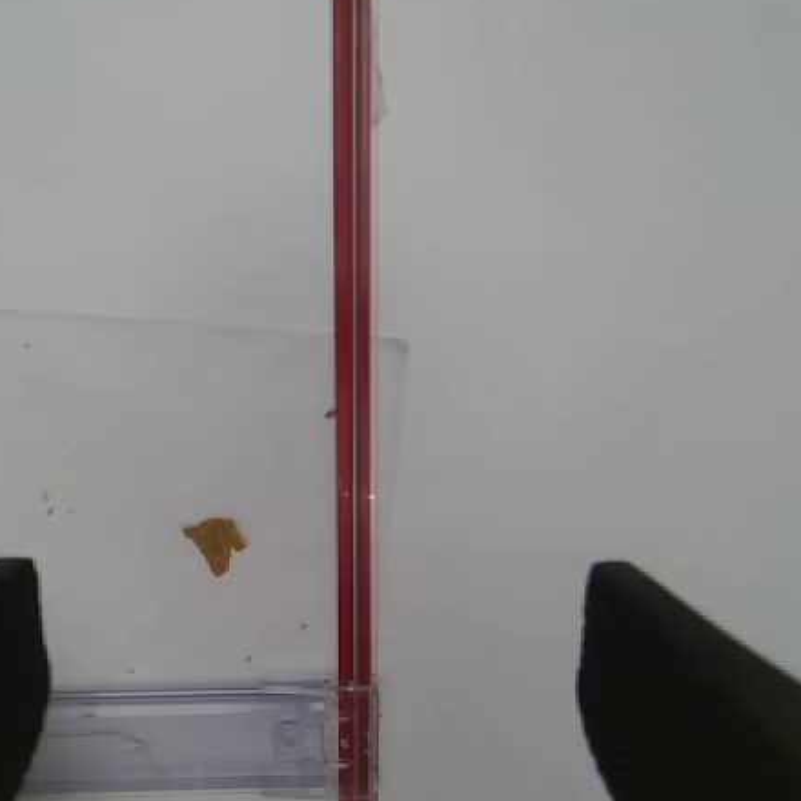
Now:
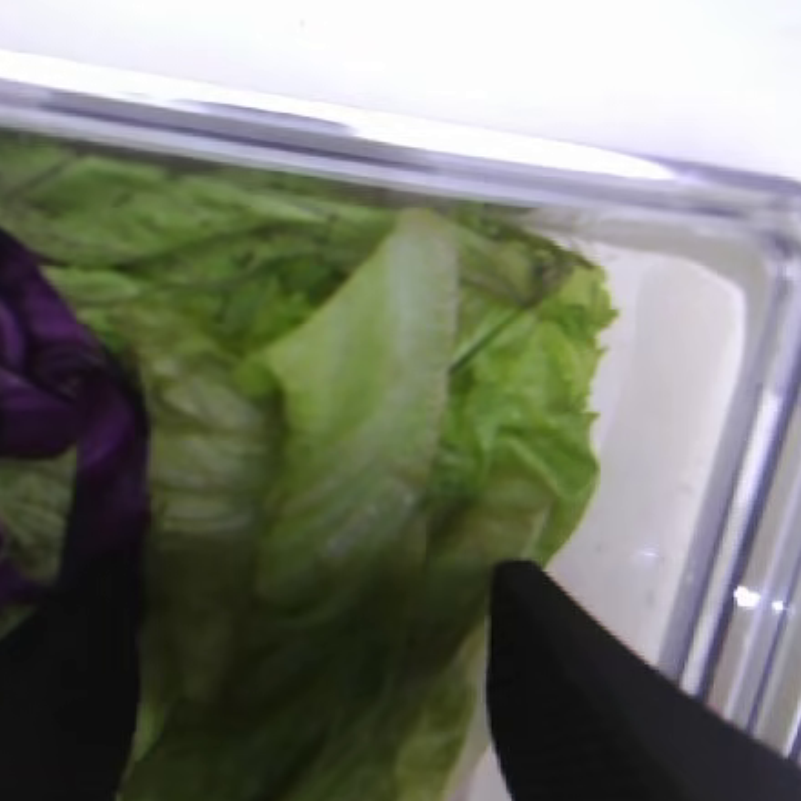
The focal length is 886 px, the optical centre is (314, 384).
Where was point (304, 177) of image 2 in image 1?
out of view
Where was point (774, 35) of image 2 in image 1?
out of view
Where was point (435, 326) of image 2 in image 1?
out of view
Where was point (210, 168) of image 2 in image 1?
out of view
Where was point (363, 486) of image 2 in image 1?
out of view
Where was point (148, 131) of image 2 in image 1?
out of view
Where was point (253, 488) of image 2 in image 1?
out of view
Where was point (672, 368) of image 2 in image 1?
out of view
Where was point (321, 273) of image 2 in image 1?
out of view
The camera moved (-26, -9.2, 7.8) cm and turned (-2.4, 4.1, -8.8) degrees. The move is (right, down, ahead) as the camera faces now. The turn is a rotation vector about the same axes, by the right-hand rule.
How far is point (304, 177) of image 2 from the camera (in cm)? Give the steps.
In image 1: out of view, so can't triangulate
Depth ≈ 11.3 cm
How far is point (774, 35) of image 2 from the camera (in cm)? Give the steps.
In image 1: out of view, so can't triangulate
Depth ≈ 13.7 cm
